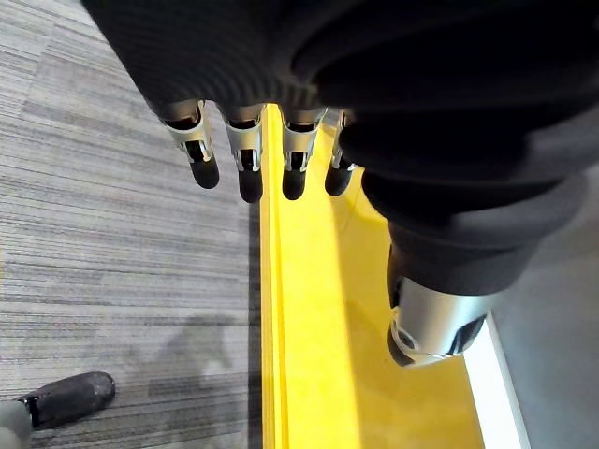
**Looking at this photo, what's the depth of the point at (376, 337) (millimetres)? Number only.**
491

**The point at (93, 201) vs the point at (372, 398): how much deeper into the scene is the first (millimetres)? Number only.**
124

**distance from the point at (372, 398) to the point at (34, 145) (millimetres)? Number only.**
774

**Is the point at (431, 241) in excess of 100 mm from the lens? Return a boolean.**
false

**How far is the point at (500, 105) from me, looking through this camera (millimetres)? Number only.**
44

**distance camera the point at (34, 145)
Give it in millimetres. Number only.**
553

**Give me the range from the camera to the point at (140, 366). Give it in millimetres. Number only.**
512

